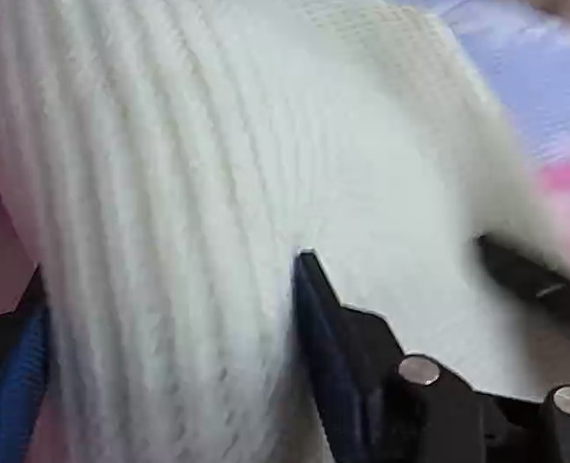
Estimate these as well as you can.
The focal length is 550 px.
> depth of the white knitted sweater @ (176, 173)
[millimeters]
approx. 101 mm
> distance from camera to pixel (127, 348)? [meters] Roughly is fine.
approx. 0.09 m
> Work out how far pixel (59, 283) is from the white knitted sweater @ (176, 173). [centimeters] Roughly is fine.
approx. 3 cm
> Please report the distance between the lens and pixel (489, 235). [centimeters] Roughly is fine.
approx. 19 cm
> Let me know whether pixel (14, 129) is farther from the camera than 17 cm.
no
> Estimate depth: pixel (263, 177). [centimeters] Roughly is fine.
approx. 11 cm
